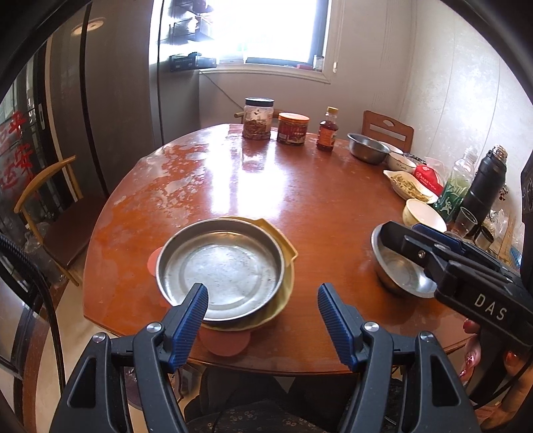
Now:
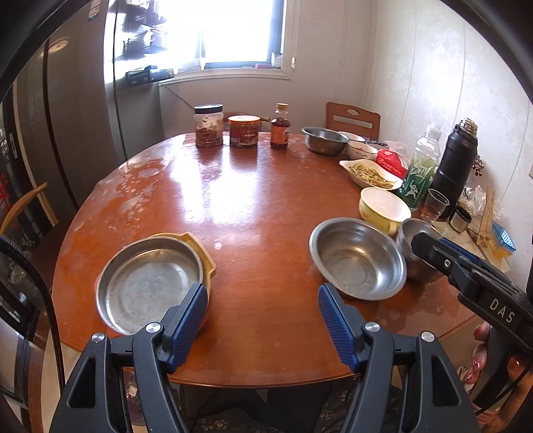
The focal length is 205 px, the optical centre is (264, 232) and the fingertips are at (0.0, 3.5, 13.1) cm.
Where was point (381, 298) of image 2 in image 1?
[426, 297]
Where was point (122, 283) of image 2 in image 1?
[184, 262]
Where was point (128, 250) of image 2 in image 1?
[192, 228]
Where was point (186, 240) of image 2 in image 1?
[260, 225]
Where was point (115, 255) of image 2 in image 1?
[177, 232]
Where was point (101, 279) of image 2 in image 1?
[161, 255]
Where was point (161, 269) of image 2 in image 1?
[228, 252]
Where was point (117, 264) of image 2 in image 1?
[179, 242]
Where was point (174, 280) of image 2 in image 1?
[246, 264]
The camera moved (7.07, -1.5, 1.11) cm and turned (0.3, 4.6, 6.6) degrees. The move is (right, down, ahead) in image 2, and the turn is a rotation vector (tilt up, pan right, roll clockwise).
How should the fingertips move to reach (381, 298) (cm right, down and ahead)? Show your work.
In image 1: (426, 297)
Lens distortion: too large to triangulate
Estimated depth ≈ 20.0 cm
Right of the camera ≈ 13.5 cm
Down from the camera ≈ 7.6 cm
Offset = (right, down, depth) - fingertips = (13.5, 7.6, 20.0) - (0.0, 3.5, 13.1) = (13.5, 4.1, 6.9) cm
Is that point where the fingertips would close? no
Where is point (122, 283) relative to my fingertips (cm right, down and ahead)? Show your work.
In image 1: (184, 262)
Lens distortion: too large to triangulate
Estimated depth ≈ 20.6 cm
Right of the camera ≈ -17.8 cm
Down from the camera ≈ 6.4 cm
Offset = (right, down, depth) - fingertips = (-17.8, 6.4, 20.6) - (0.0, 3.5, 13.1) = (-17.8, 2.9, 7.5) cm
Is that point where the fingertips would close? no
